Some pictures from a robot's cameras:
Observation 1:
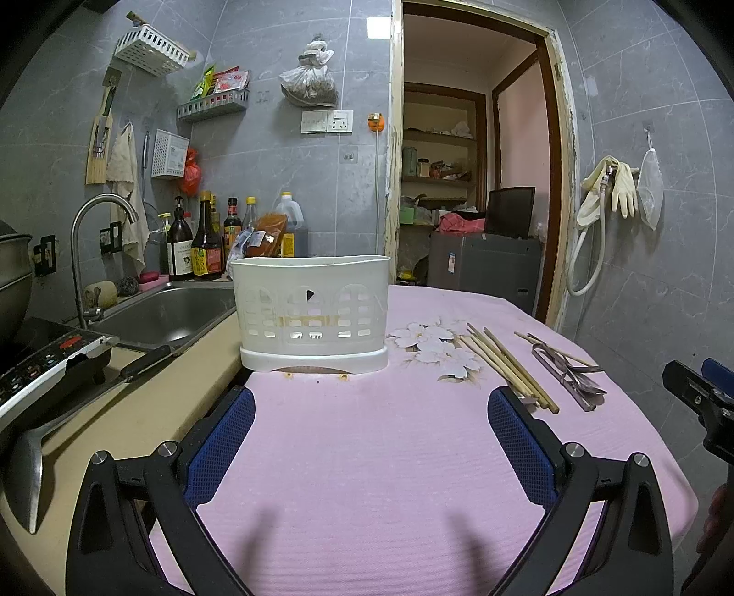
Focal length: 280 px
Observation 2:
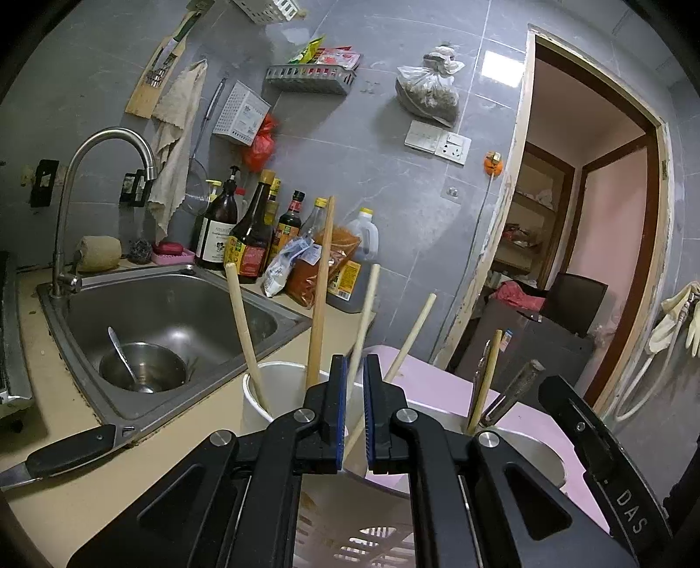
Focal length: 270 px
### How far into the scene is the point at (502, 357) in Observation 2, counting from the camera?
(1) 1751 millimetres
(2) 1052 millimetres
2

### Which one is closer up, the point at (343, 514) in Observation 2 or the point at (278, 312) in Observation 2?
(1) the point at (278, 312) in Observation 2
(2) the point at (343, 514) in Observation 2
2

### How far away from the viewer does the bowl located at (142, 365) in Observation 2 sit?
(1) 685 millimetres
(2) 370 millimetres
2

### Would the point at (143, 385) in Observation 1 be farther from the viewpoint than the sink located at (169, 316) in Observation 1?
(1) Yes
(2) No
2

